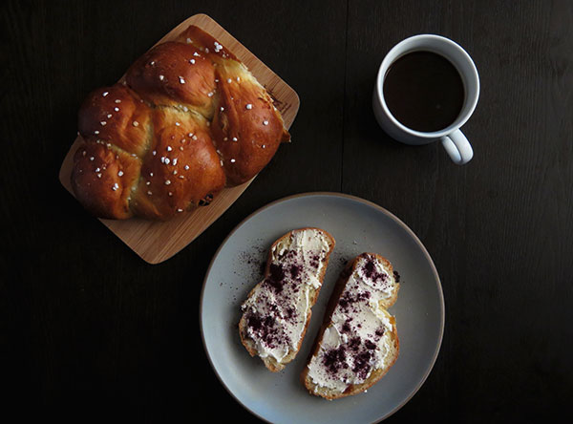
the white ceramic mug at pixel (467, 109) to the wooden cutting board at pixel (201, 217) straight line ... 0.25 m
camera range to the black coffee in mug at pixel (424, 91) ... 0.59 m
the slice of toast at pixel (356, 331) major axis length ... 0.14 m
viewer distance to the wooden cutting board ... 0.62 m
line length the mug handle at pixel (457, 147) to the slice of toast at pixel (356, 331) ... 0.19 m
